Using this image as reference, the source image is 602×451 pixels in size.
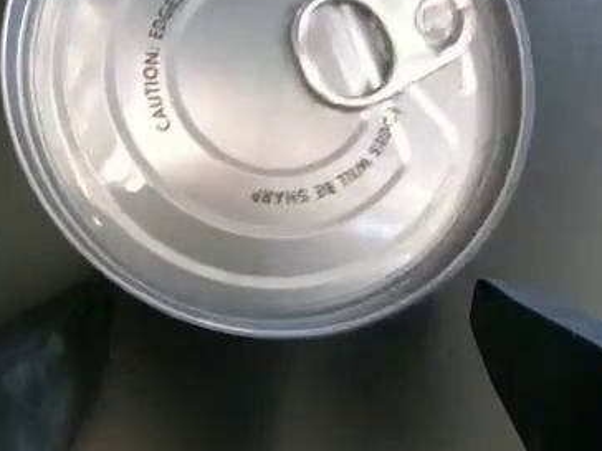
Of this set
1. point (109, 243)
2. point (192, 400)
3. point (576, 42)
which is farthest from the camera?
point (576, 42)

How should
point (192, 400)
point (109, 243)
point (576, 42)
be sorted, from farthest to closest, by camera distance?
point (576, 42) > point (192, 400) > point (109, 243)

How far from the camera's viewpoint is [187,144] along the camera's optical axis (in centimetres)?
8.8

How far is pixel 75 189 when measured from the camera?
8.3 centimetres

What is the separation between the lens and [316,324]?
9.1 cm

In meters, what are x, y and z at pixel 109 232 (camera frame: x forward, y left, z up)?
(0.084, 0.031, -0.001)

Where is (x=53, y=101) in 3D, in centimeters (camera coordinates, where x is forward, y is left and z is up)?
(8.2, 4.0, 2.0)

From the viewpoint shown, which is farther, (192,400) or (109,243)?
(192,400)

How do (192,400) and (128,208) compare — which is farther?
(192,400)

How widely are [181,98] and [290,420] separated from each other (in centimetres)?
6.8

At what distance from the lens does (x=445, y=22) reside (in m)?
0.10

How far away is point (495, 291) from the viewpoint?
4.05 inches

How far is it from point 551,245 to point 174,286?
0.291ft

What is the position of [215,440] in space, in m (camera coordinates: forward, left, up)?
(0.108, 0.017, -0.043)

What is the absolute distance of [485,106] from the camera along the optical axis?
98 mm

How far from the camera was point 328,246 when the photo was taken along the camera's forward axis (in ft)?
0.30

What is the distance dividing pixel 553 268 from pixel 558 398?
0.159 ft

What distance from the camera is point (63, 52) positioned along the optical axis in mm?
83

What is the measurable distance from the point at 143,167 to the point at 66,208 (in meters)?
0.01

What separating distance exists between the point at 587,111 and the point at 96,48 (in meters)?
0.11

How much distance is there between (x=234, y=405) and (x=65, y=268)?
0.04 metres

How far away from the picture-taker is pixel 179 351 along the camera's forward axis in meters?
0.11
